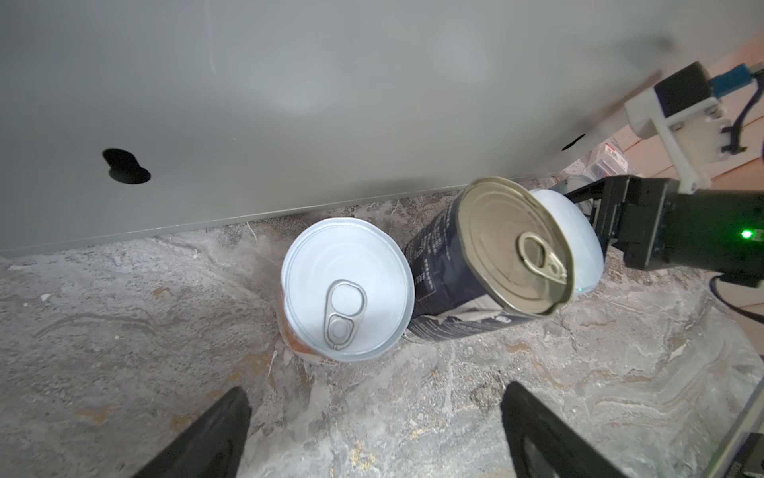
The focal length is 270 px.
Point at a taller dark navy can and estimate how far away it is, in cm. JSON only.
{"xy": [512, 248], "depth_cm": 13.8}
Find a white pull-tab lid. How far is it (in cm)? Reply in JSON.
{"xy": [347, 290], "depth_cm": 14.6}
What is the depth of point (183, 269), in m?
0.174
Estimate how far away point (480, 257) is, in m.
0.128
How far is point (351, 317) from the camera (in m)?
0.140
